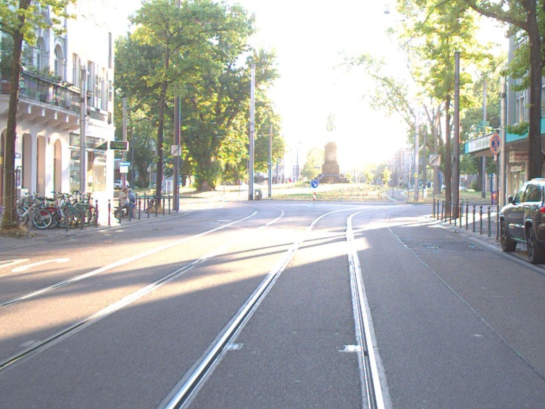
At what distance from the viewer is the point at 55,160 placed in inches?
1478

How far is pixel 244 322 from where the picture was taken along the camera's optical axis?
9256 mm

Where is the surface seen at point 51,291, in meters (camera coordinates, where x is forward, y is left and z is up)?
(11.81, 3.21, -1.20)

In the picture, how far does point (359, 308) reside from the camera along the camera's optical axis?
9.88 m

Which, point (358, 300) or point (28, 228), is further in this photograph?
point (28, 228)

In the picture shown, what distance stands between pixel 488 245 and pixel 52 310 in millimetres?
14311

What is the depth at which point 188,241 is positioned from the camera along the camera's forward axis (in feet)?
70.0

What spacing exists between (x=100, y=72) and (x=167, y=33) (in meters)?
4.34

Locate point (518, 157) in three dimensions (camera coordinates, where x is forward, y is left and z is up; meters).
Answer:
(36.47, -11.77, 2.14)

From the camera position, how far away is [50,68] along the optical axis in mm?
36529

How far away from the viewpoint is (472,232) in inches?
1067

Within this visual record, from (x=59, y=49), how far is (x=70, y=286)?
2830cm

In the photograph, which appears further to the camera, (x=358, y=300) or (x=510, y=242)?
(x=510, y=242)

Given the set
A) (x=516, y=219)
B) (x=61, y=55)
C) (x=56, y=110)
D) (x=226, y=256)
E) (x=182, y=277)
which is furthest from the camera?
(x=61, y=55)

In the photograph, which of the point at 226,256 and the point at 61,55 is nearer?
the point at 226,256

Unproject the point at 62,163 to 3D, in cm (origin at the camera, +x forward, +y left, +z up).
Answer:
(3866, 1004, 186)

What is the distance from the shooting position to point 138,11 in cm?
4197

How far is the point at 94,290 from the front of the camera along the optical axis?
11671 mm

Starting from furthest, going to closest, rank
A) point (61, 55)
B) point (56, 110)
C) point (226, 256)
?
point (61, 55) > point (56, 110) > point (226, 256)

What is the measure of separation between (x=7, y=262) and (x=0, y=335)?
26.3ft

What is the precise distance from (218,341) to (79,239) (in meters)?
16.3

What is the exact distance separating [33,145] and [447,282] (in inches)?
1035

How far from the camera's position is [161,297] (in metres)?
10.9
